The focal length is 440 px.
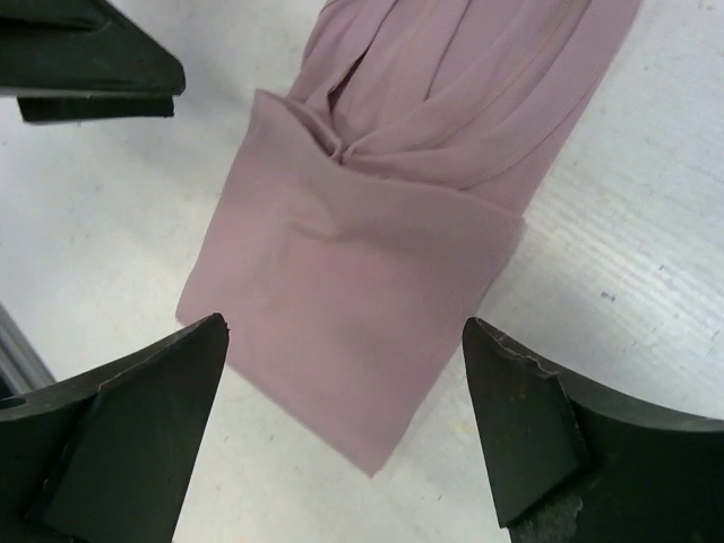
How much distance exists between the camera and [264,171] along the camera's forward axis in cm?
31.5

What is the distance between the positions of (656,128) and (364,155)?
0.158 metres

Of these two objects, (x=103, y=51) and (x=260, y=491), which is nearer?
(x=103, y=51)

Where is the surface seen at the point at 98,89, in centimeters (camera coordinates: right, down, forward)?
(-10.4, -7.5, 17.3)

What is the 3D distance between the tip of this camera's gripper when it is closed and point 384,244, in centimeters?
13.3

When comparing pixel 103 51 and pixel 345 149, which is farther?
pixel 345 149

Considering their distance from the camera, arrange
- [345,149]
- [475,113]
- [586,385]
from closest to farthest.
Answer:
[586,385], [475,113], [345,149]

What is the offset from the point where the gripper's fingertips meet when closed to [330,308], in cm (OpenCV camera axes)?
(-1.4, 0.3, 14.2)

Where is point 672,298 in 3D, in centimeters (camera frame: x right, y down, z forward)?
(15.0, 1.0, 21.3)

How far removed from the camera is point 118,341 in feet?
1.234

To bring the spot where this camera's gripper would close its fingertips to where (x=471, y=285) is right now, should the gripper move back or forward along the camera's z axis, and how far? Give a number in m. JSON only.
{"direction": "forward", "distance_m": 0.104}

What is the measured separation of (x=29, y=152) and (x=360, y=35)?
36.2cm

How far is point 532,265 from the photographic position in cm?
23.9

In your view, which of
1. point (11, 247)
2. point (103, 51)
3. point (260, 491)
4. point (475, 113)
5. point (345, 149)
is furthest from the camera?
point (11, 247)

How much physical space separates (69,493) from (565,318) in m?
0.224

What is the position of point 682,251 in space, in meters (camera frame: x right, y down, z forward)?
(0.154, -0.013, 0.211)

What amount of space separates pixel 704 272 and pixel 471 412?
0.135 m

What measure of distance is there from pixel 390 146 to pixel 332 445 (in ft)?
0.640

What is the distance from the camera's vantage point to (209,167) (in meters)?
0.336

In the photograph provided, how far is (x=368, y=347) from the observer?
27.9 centimetres

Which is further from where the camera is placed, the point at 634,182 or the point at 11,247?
the point at 11,247

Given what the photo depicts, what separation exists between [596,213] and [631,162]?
0.029m

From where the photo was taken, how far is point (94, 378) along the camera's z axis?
9.0cm

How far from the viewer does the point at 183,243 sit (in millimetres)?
345

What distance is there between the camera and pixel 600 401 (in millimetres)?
79

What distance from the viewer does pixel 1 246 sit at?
0.453 m

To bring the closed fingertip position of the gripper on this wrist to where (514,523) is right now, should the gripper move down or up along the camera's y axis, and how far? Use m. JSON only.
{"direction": "down", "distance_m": 0.040}
